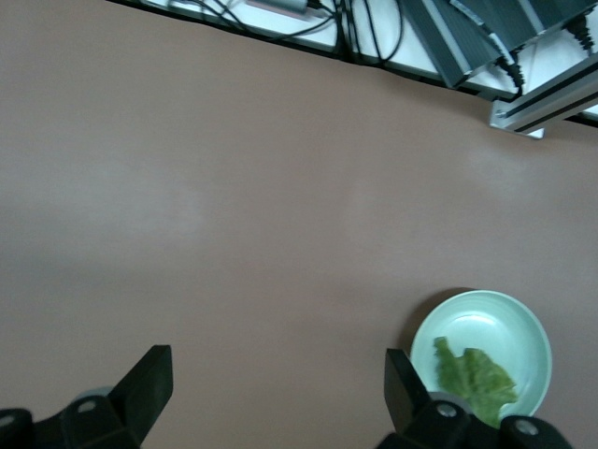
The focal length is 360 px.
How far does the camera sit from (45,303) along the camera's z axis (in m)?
0.462

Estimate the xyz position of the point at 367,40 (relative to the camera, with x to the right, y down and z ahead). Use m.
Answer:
(0.093, -0.267, 0.512)

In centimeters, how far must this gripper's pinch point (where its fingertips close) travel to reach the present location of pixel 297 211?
34.0

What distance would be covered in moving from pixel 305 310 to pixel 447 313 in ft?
0.641

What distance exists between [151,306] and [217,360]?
0.366ft

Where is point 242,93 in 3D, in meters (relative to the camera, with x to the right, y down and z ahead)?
(-0.081, -0.185, 0.494)

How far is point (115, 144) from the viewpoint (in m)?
0.478

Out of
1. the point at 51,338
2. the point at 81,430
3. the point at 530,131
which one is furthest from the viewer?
the point at 530,131

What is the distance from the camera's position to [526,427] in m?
0.095

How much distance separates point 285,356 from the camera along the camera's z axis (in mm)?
483

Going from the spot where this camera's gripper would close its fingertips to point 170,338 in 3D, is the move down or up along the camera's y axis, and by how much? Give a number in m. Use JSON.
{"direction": "down", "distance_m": 0.081}

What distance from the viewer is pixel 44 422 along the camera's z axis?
106 mm

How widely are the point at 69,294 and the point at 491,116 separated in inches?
24.68

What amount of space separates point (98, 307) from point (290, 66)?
1.350ft

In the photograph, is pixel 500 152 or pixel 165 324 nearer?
pixel 165 324

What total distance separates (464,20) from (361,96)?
0.169 meters

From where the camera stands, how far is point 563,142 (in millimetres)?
528

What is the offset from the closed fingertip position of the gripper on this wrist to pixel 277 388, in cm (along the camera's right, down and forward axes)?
(-2.2, 15.1, 31.6)

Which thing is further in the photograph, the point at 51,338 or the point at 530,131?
the point at 530,131

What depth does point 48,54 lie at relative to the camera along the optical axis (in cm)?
47.6

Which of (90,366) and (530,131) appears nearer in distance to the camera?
(90,366)

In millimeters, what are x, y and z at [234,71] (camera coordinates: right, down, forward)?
(-92, -215, 495)

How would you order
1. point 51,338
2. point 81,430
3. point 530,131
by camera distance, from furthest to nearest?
point 530,131 → point 51,338 → point 81,430

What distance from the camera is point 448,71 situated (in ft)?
1.616

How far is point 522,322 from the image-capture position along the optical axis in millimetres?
494

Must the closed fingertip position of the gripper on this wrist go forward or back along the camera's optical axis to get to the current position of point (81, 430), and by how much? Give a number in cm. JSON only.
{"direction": "back", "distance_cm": 7.1}

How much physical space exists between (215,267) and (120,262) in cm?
12.4
